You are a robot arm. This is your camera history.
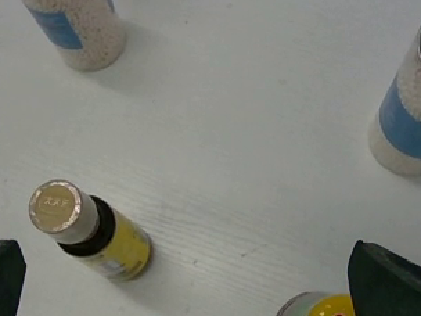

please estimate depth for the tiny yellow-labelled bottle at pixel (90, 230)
28.3 centimetres
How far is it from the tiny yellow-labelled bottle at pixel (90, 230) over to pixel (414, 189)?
24.3 centimetres
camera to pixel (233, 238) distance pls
40.2 centimetres
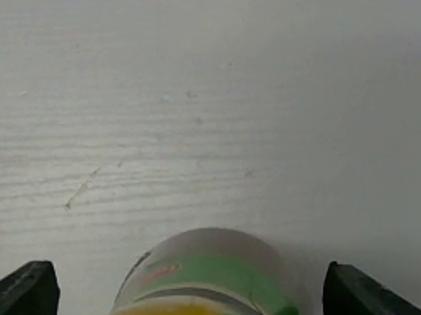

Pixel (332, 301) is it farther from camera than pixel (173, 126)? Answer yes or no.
no
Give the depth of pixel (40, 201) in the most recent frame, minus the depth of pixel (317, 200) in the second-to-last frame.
-14.6 centimetres
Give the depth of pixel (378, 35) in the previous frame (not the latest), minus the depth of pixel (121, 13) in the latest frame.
17.7 centimetres
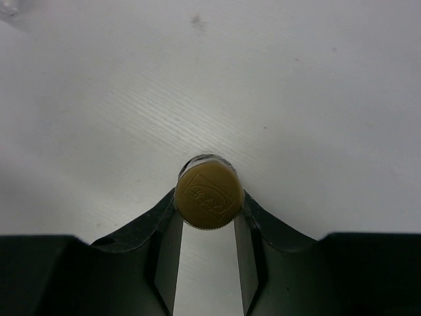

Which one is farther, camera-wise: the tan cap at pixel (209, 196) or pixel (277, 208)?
pixel (277, 208)
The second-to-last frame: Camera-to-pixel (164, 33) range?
26.5 centimetres
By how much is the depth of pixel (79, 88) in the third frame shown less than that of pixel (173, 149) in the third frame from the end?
16.6 centimetres
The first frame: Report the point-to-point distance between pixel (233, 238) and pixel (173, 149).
8.5 centimetres
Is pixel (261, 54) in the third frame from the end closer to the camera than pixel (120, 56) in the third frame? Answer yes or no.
no
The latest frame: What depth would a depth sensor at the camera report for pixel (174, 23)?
26.3 centimetres
